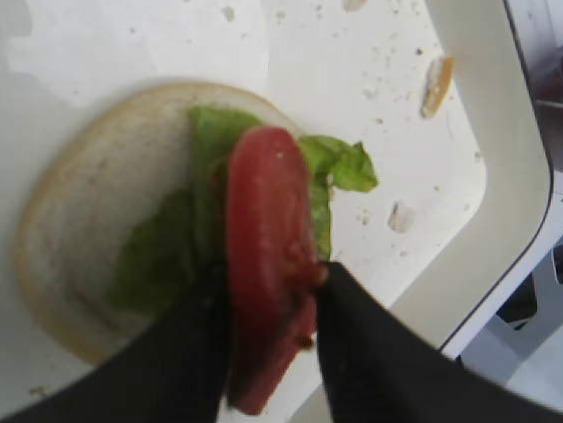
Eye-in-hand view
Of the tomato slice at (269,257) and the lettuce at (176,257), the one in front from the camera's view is the tomato slice.
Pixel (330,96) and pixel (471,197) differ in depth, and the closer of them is pixel (330,96).
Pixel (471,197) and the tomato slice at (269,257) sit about 14.7 cm from each other.
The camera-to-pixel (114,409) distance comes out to 6.1 cm.
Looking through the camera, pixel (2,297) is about 13.0 cm away.
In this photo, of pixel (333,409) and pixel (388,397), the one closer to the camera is pixel (388,397).
